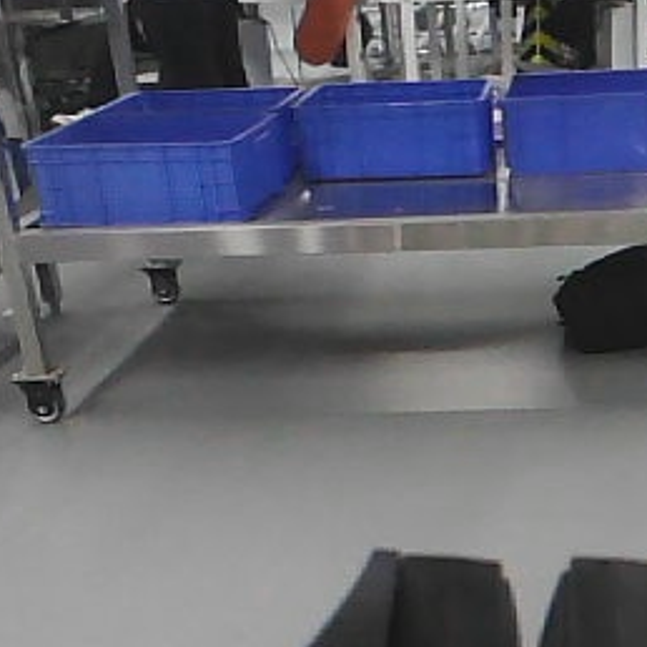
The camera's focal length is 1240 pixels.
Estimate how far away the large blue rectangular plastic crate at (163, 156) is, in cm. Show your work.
Physical size ≈ 51.6 cm
Edges: (29, 161), (294, 152)
Size in the image = √((294 − 29)² + (161 − 152)²) = 265 px
Distance from the camera = focal length × physical size ÷ size in the image = 1240 × 51.6 ÷ 265 = 241.4 cm
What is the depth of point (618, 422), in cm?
228.8
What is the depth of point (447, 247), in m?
2.26
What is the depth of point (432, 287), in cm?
304.1
